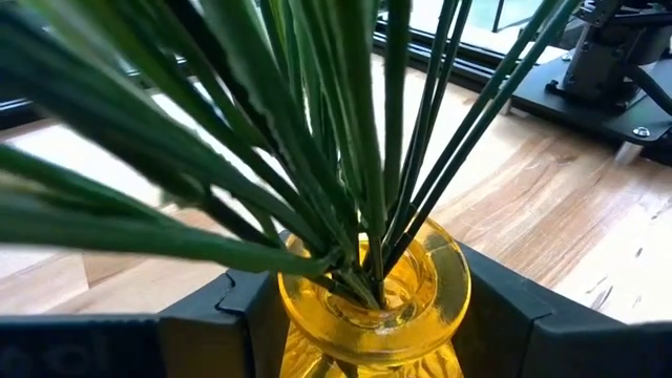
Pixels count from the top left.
- How far is the spot at pixel (64, 144) from me, looking through this camera? Use centimetres. No need to be exact.
- 32cm
- how far away is the spot at pixel (243, 348) from the camera in this shot
Use centimetres. No need to be exact.
- 6cm
- Need depth of the spot at pixel (103, 296) from the camera. Use centimetres. No need to be exact.
- 19cm
- Roughly how far is the spot at pixel (626, 125) from the spot at pixel (64, 144) in the actual scene? Use centimetres. No need to be exact.
- 49cm
- Which is closer to where the photo was taken from, the spot at pixel (214, 296) or the spot at pixel (626, 125)?
- the spot at pixel (214, 296)
- Say the depth of the spot at pixel (525, 343). Use centimetres. No need to be exact.
- 6cm
